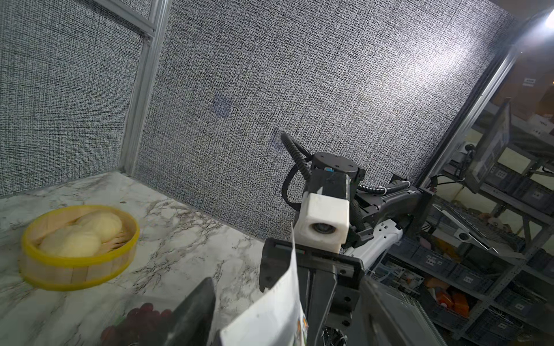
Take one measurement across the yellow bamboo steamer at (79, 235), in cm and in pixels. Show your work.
Actual size: about 15.8 cm
Edges: (79, 205), (79, 289)
Size in the image = 289 - 205 = 84 px
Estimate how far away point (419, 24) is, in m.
0.562
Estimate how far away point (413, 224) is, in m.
0.416
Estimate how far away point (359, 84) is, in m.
0.612
